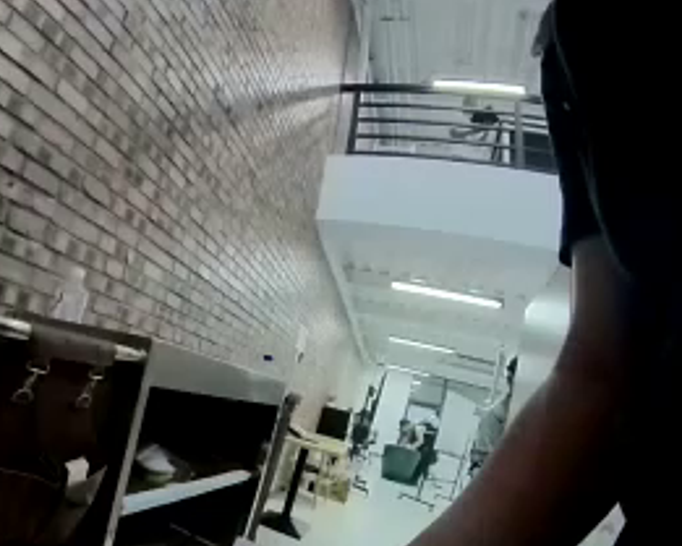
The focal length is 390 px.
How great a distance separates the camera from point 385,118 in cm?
381.3

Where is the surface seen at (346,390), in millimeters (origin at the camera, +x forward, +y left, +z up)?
(6030, -139, -1750)

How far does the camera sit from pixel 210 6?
151.6 cm

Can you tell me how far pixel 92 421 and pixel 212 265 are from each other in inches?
51.12

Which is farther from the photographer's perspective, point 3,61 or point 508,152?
point 508,152

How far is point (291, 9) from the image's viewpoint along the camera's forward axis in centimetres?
250.4

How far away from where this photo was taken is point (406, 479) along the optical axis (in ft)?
16.349

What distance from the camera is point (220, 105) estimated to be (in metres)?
1.664

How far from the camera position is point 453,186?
3347 millimetres

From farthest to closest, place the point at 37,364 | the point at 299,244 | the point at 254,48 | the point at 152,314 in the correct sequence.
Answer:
1. the point at 299,244
2. the point at 254,48
3. the point at 152,314
4. the point at 37,364

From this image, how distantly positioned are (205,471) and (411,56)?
5397mm

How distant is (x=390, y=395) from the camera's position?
5.812 m

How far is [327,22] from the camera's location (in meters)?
3.405

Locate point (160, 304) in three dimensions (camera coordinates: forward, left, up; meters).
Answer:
(1.342, 0.643, -0.099)

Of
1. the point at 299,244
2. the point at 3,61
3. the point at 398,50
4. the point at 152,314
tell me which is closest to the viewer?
the point at 3,61

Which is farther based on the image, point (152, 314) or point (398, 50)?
point (398, 50)

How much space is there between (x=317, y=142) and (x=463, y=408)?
3976 mm

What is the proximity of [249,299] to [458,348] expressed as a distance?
413.8cm

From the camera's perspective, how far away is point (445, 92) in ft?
12.765

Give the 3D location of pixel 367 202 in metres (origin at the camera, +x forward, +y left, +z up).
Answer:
(3.396, -0.216, 0.564)

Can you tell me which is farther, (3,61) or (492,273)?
(492,273)

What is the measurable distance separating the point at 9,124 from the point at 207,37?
106.0 centimetres

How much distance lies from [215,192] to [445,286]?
10.711ft
